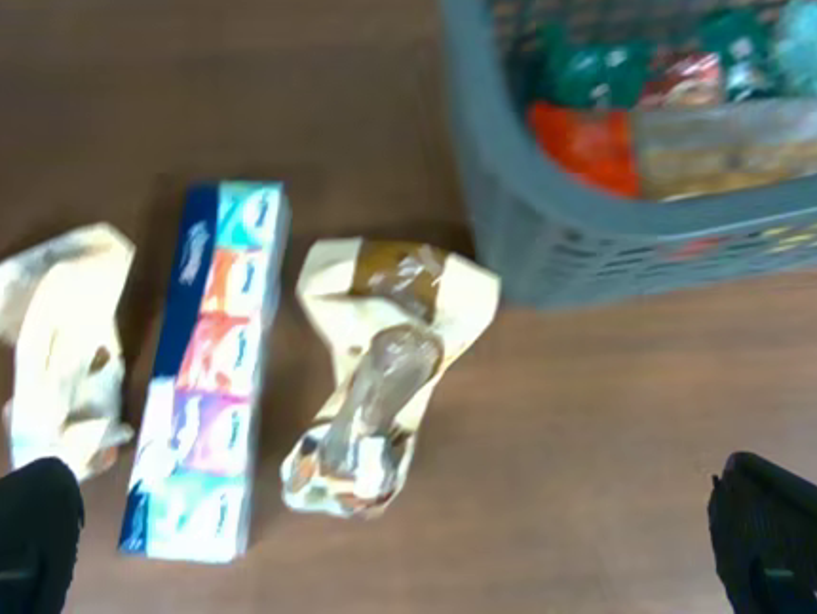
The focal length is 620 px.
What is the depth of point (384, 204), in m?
0.535
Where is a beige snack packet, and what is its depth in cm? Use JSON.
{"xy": [399, 299], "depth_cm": 45.7}
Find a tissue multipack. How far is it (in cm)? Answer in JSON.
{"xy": [189, 493], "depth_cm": 39.8}
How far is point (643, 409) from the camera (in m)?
0.480
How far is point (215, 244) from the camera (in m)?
0.456
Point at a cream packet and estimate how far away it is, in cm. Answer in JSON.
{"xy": [40, 299], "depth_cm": 43.4}
